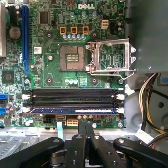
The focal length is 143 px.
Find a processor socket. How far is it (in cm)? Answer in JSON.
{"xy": [72, 58], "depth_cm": 23.6}
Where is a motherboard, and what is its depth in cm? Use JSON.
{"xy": [49, 48], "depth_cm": 23.9}
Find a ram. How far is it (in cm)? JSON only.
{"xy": [72, 111], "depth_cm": 21.9}
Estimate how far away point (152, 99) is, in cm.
24.2
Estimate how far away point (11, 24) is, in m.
0.239
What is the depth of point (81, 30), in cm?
23.3
